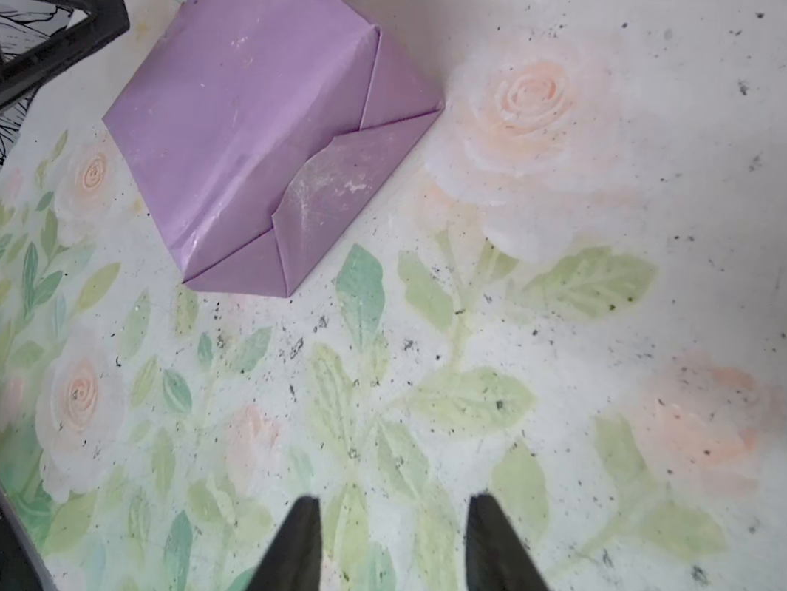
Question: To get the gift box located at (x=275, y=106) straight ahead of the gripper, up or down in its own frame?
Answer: up

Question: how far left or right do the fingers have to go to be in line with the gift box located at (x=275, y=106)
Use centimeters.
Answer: left by 4.9 centimeters

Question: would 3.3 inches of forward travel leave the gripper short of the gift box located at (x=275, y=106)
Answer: yes

